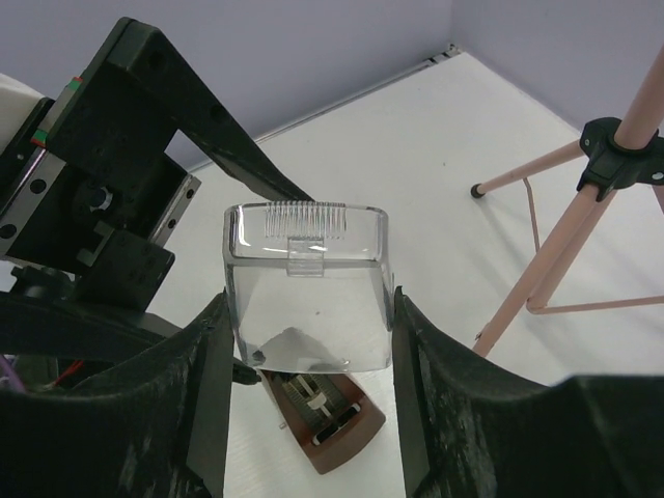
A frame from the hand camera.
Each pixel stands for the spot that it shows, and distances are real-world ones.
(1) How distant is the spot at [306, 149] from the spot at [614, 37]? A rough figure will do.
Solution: About 46 centimeters.
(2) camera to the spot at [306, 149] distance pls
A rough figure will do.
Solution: Looks like 70 centimeters.
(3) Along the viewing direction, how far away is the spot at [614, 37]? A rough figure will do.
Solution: The camera is 52 centimeters from the spot at [614, 37].
